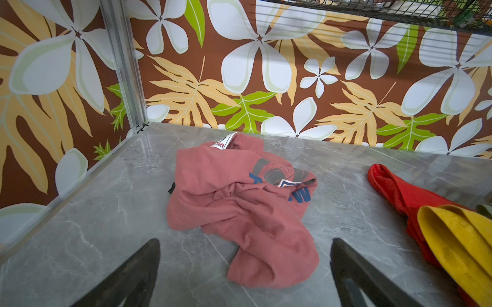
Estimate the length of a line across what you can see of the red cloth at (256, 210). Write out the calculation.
Physical size ~ 20.6 cm
Edges: (167, 212), (306, 209)
Size in pixels = sqrt((306 - 167)**2 + (212 - 209)**2) = 139 px
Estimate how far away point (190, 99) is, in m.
0.491
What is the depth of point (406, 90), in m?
0.467
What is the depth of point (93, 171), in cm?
37.2
